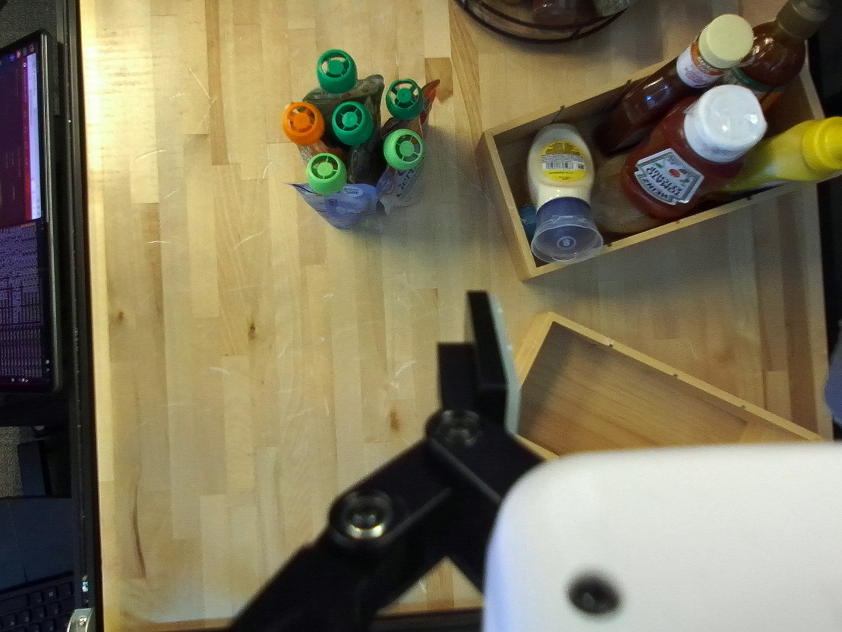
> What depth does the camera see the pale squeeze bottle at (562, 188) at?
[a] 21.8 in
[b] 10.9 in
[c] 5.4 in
a
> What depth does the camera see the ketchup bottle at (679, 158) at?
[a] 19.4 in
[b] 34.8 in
a
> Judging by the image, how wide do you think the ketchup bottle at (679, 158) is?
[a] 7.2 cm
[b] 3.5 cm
a
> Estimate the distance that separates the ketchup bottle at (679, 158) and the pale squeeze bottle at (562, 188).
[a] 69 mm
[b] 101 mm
b
